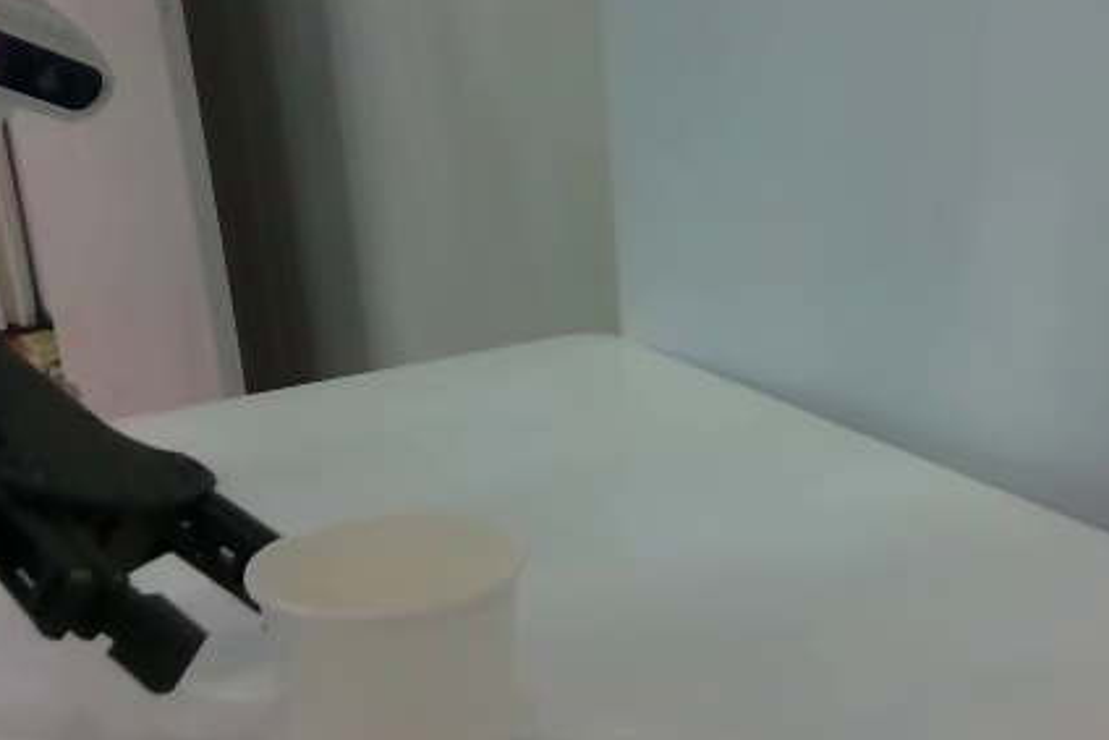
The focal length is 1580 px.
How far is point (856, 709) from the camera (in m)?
0.50
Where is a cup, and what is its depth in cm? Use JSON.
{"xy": [388, 723], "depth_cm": 41.2}
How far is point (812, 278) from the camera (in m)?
0.77
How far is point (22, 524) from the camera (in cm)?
43.7
